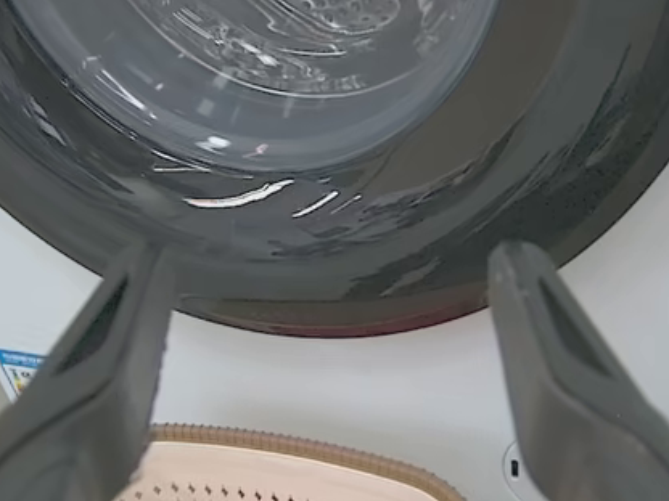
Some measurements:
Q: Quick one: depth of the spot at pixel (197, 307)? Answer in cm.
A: 52.7cm
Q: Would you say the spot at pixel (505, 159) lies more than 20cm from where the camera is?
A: yes
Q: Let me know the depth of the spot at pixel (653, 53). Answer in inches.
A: 13.8in
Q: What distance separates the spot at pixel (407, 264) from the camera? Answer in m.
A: 0.457m
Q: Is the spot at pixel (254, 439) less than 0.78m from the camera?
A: yes
